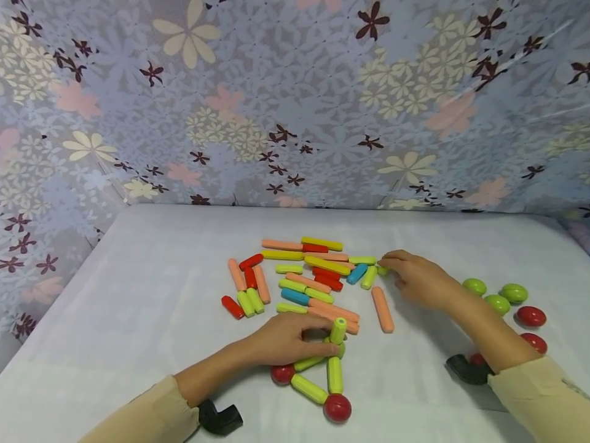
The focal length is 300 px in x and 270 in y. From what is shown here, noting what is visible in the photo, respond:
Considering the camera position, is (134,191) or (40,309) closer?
(40,309)

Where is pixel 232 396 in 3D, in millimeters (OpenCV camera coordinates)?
(-88, 271, 409)

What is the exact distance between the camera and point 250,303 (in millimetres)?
519

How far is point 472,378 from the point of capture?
0.42m

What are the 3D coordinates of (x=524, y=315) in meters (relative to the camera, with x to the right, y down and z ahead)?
(0.359, 0.164, 0.509)

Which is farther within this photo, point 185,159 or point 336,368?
point 185,159

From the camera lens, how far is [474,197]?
2.092ft

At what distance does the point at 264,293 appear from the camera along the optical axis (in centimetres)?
53.8

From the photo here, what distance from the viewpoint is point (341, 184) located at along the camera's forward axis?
0.64 metres

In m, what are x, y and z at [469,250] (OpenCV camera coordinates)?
(0.349, 0.065, 0.639)

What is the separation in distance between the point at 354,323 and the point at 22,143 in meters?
0.62

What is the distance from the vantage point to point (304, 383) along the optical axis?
1.358 feet

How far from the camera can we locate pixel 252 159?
591mm

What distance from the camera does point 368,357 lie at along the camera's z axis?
472 mm

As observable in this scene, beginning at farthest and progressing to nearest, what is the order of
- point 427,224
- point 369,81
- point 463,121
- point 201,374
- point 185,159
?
point 427,224 → point 185,159 → point 463,121 → point 369,81 → point 201,374

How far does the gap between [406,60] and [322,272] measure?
393 millimetres

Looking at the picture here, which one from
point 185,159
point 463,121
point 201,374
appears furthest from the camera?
point 185,159

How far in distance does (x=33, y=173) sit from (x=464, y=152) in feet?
2.40

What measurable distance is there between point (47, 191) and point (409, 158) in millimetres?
647

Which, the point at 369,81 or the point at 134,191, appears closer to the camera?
the point at 369,81

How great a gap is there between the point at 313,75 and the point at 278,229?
378 millimetres

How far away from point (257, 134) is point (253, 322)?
365 millimetres

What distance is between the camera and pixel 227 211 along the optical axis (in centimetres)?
75.0
